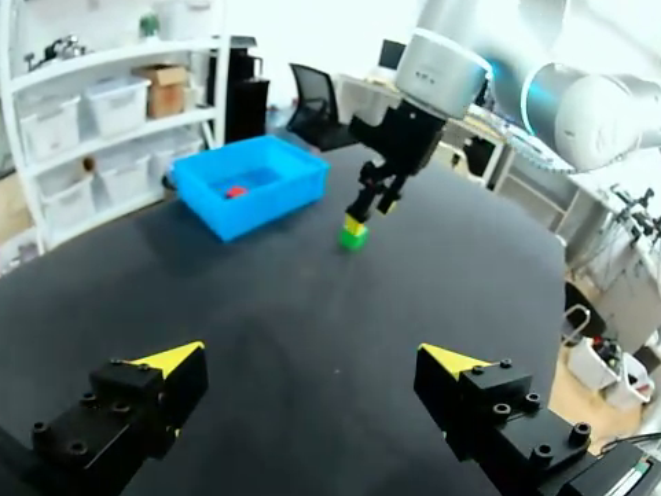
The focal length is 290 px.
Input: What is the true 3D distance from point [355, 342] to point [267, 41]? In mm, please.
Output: 2347 mm
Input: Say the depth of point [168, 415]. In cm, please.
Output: 7 cm
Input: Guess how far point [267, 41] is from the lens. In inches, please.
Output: 72 in
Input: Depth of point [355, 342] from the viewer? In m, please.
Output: 0.33 m
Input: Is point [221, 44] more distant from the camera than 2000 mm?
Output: No
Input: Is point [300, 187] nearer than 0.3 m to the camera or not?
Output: No
